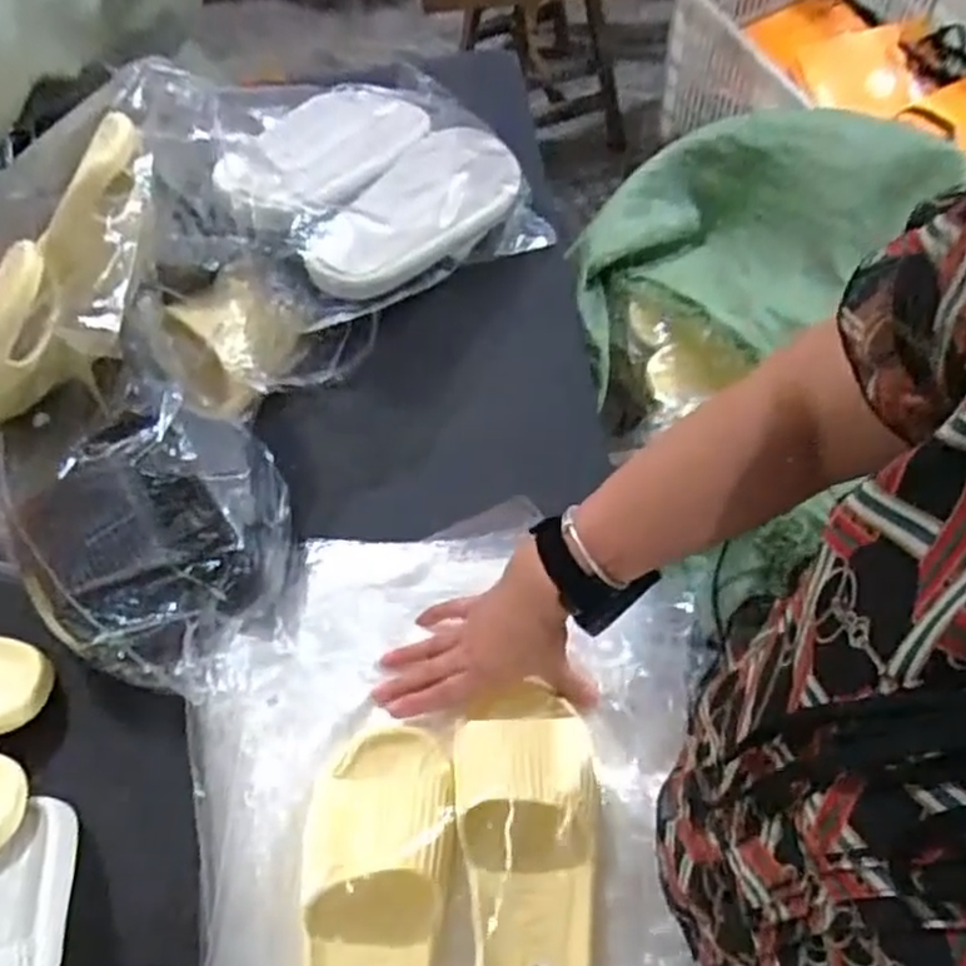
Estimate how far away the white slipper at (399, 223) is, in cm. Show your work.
Opposite edges: (326, 294), (503, 143)
Physical span parallel to the image plane ≈ 21.4 cm
Apparent span = √((503 - 326)² + (294 - 143)²) = 233 px
Focal length ≈ 840 px
Depth = focal length · physical span / apparent span = 840 · 21.4 / 233 = 77.2 cm
